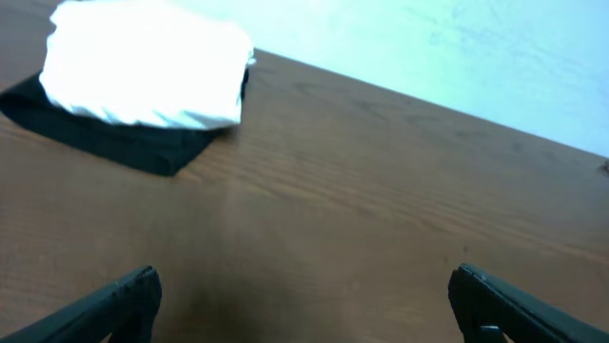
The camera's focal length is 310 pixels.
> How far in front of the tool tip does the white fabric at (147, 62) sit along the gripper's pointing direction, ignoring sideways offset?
Estimated 22.4 centimeters.
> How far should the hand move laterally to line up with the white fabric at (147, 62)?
For the white fabric at (147, 62): 14.5 centimeters left.
